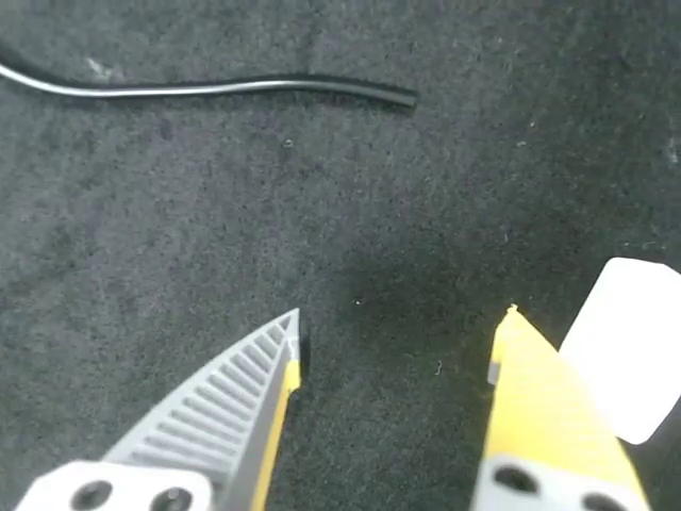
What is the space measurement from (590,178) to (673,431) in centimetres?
9.5

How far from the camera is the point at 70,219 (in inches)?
5.64

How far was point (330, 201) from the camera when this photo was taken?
14.5 centimetres

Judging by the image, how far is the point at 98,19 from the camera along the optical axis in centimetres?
13.3

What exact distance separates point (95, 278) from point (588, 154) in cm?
15.3

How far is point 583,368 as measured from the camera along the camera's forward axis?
0.14 m

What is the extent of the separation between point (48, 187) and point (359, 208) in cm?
9.1

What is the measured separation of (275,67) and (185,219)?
5.1 cm

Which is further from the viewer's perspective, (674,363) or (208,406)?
(674,363)

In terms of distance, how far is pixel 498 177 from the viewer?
0.15 meters

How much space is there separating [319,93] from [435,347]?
86 millimetres

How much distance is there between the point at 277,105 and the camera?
0.458 feet

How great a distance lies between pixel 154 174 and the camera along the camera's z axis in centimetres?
14.2

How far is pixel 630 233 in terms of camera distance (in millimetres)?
152

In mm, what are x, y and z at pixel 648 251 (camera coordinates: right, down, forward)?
(100, 0, 153)

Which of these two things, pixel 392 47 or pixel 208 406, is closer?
pixel 208 406

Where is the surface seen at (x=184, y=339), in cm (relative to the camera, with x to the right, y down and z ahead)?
(-4.5, 2.8, 15.1)

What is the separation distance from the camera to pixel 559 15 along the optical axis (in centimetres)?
13.9

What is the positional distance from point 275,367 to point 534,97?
0.11m

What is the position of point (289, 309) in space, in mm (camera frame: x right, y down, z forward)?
(-12, 18, 151)
